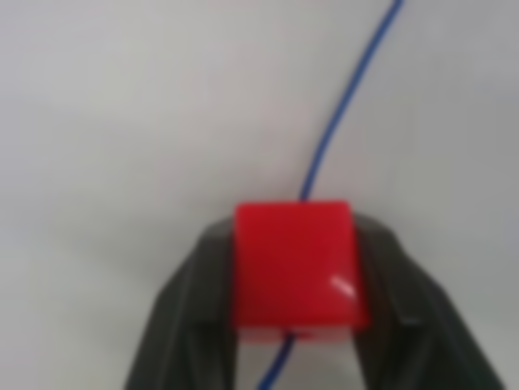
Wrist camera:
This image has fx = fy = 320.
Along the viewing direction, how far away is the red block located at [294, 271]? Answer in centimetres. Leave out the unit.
7.2
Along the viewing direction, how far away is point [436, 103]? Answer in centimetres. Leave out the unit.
10.8
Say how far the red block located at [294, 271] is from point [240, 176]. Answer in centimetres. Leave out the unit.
5.0
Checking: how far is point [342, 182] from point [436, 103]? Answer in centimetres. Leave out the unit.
4.3
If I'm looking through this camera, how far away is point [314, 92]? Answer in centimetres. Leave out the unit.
11.6
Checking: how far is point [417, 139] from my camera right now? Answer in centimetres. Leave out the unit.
10.6
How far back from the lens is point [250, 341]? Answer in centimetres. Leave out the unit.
8.8
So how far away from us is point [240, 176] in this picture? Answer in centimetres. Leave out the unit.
11.4
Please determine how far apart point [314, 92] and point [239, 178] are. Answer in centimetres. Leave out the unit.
4.2
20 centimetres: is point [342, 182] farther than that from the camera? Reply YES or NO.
NO
